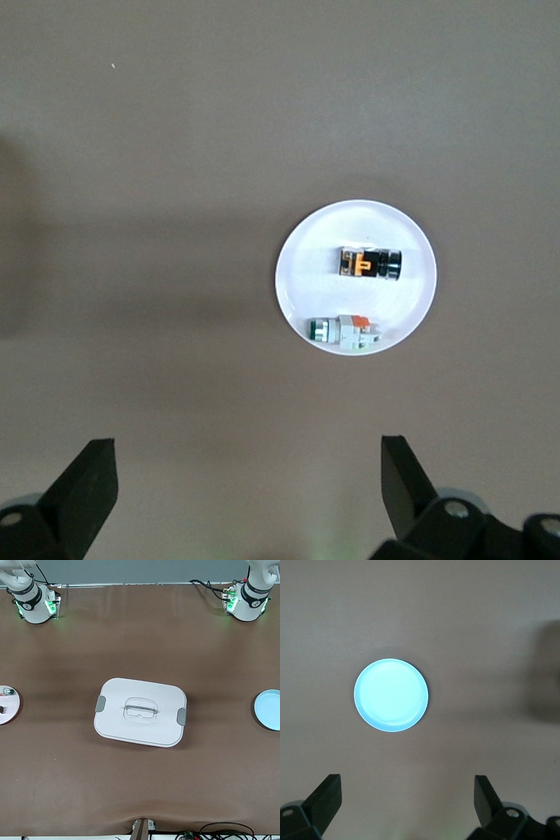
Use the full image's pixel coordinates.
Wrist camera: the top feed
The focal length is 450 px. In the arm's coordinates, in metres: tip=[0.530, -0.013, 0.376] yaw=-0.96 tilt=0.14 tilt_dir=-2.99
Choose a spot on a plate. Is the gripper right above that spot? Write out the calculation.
Plate: at (403, 298)
Spot straight below the gripper: (284, 258)
Gap right in the picture: about 0.142 m
Gap up in the picture: about -0.050 m
Picture right, in the arm's axes = (cos(yaw), sin(yaw)) = (cos(-0.96), sin(-0.96)) = (0.574, -0.819)
Picture up, in the arm's axes = (-sin(yaw), cos(yaw)) = (0.819, 0.574)
Move = gap right * picture right + gap up * picture up = 0.142 * (0.574, -0.819) + (-0.050) * (0.819, 0.574) = (0.041, -0.145) m
Target = tip + move = (0.530, -0.013) + (0.041, -0.145) = (0.571, -0.158) m
Distance to move = sqrt(0.041^2 + (-0.145)^2) = 0.151 m
Lined up (within 0.02 m)? 0.151 >= 0.02, so no
